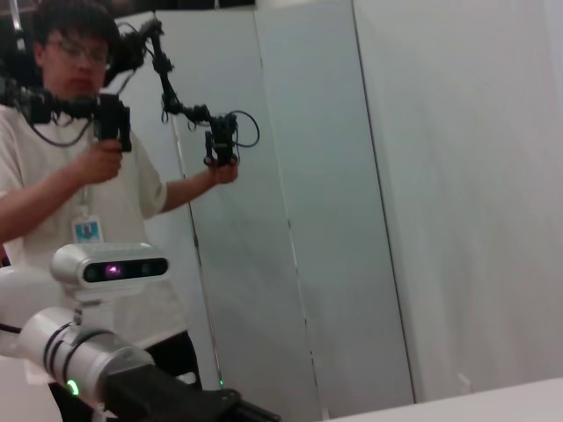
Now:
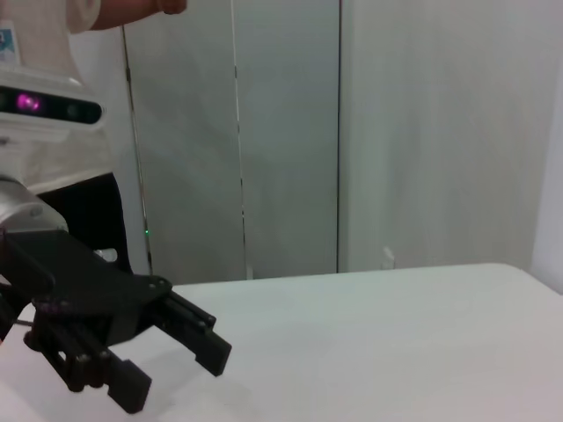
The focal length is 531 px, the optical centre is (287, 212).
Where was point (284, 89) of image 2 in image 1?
[334, 230]
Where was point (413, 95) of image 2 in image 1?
[455, 222]
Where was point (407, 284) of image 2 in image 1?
[477, 407]
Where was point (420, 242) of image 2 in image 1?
[493, 363]
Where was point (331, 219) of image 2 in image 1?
[399, 349]
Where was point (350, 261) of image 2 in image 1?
[426, 390]
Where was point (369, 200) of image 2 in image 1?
[433, 325]
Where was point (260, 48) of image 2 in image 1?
[308, 198]
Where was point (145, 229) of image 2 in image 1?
[220, 380]
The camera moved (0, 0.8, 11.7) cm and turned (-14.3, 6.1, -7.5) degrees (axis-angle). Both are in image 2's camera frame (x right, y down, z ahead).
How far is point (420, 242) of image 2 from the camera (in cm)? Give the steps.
In image 1: (493, 363)
Lens distortion: small
Without the rotation = (493, 363) rotated by (14.3, -6.1, 7.5) degrees = (412, 244)
Disparity in x = 412 − 420 = -8 px, too small to triangulate
Depth ≈ 143.9 cm
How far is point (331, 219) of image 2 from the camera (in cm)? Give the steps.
In image 1: (399, 349)
Lens distortion: small
Without the rotation = (399, 349) rotated by (14.3, -6.1, 7.5) degrees = (329, 222)
Disparity in y = 222 − 219 = 3 px, too small to triangulate
Depth ≈ 216.9 cm
